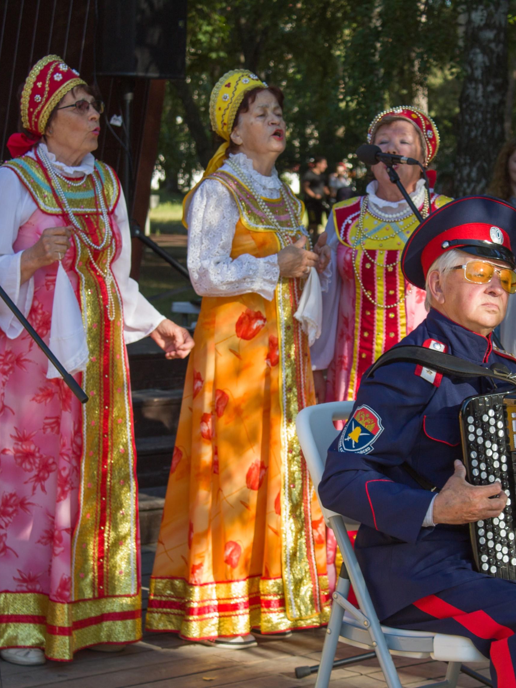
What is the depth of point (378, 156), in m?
3.924
